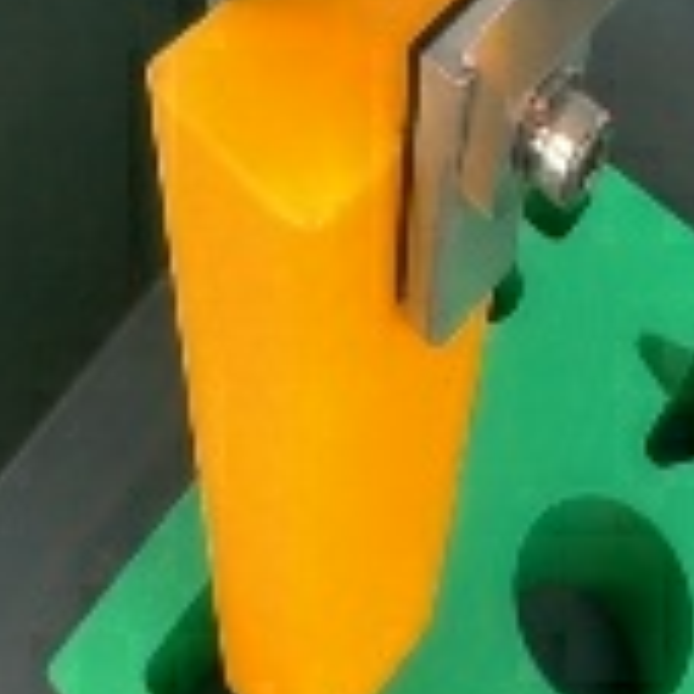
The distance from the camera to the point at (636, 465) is 0.30 m.
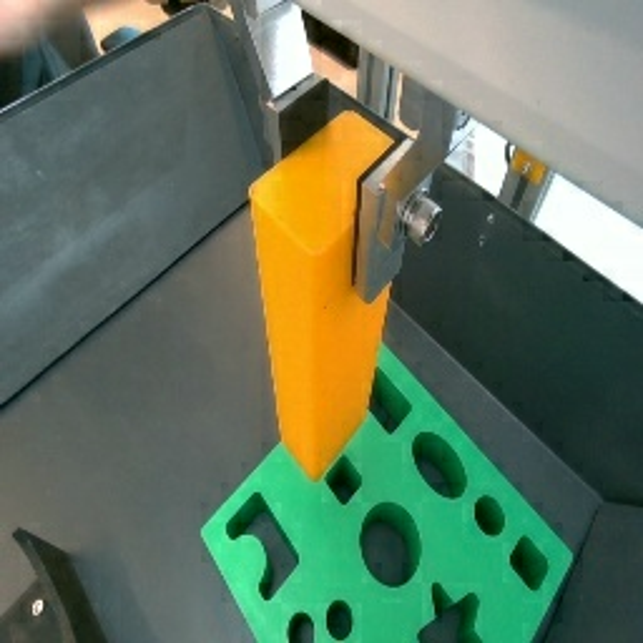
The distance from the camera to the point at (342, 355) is 0.17 m.
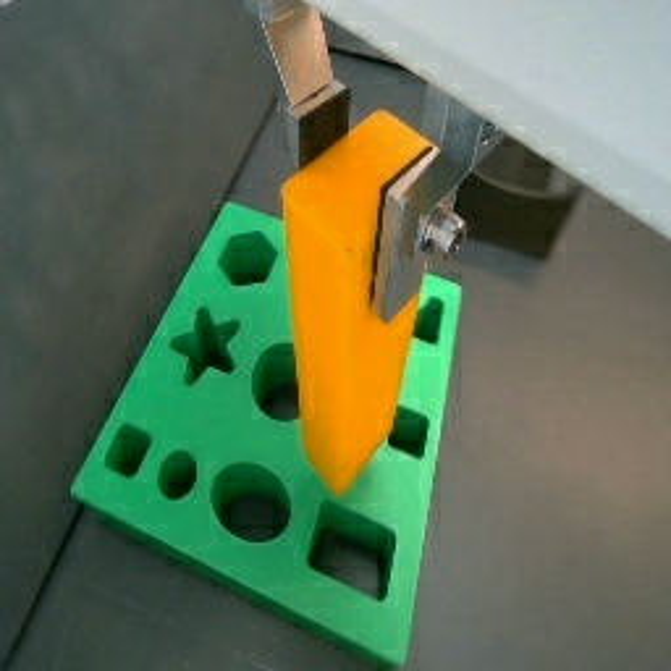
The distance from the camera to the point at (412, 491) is 0.28 m.
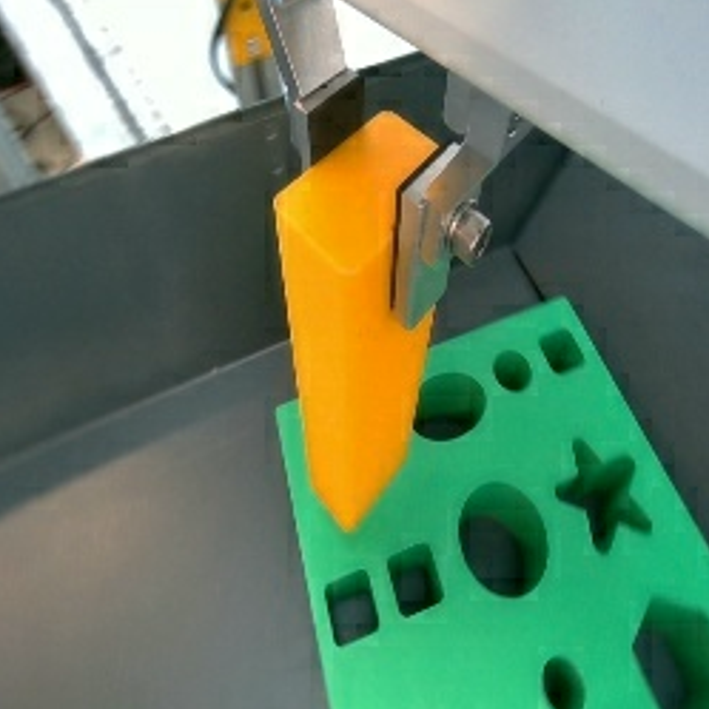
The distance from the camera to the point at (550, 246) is 0.40 m.
